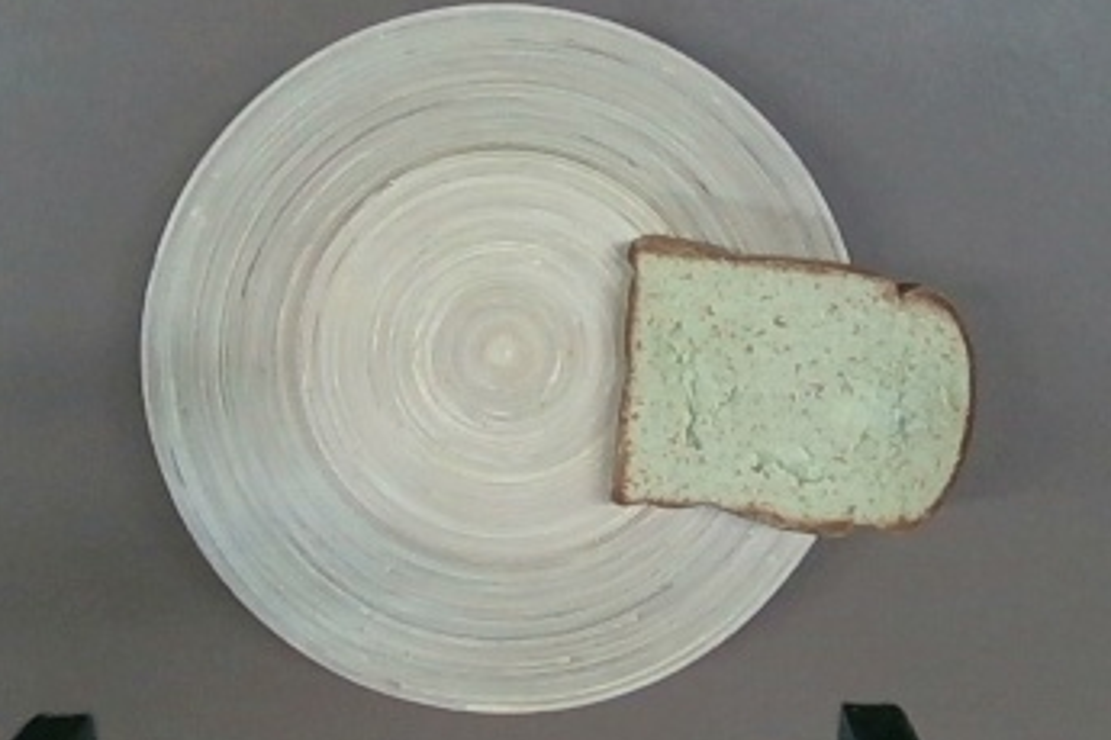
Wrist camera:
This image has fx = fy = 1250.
Would a 3 inches slot accommodate the bread widthwise?
=> nope
Taking depth into account, what's the distance between the bread at (797, 390) and the plate at (391, 278)? No need to be exact. Tell me briefly.
=> Approximately 7 inches.
